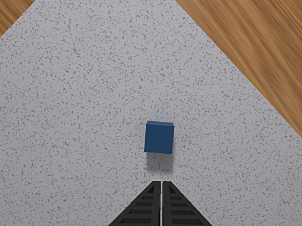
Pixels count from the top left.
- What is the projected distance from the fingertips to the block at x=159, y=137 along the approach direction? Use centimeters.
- 9.1 cm along the approach axis.
